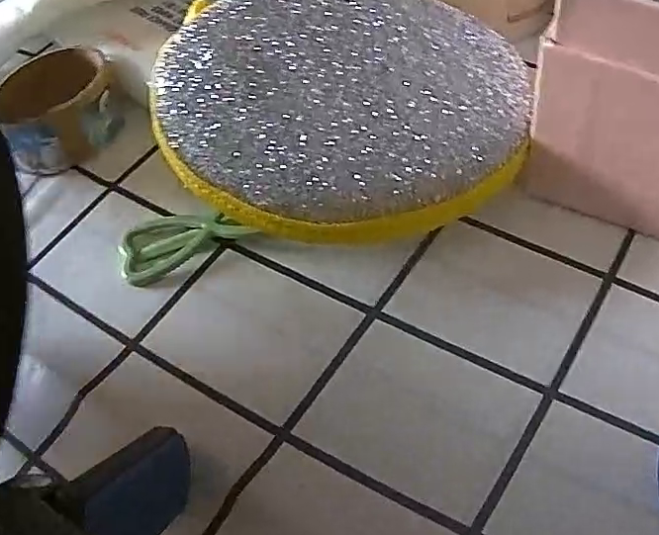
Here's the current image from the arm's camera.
Compute the depth of pixel <223, 480> in camera coordinates. Tell me briefly. Answer: The picture puts pixel <223, 480> at a depth of 15.5 cm.
what depth is pixel <614, 211> at
Tell me briefly. Answer: The picture puts pixel <614, 211> at a depth of 19.0 cm.
Looking at this photo, is pixel <193, 517> or pixel <644, 304> farther from where the picture was taken? Use a full sentence. Answer: Checking pixel <193, 517> against pixel <644, 304>, the farther from the camera turns out to be pixel <644, 304>.
Estimate how far pixel <223, 480> lies from pixel <438, 2> in the physical scene. Use a full sentence. Answer: The actual distance between pixel <438, 2> and pixel <223, 480> is close to 15.2 cm.
Work out how far pixel <96, 338> is from the camera's viewpoint. Tell me briefly. Answer: The camera sees pixel <96, 338> at a depth of 18.3 cm.
Is the distance from the camera to pixel <438, 2> greater than the distance to pixel <595, 258>? Reply YES or NO. Answer: YES
Can you measure pixel <193, 517> to pixel <96, 338>? Use a full sentence. Answer: The segment joining pixel <193, 517> and pixel <96, 338> has a length of 5.7 cm.
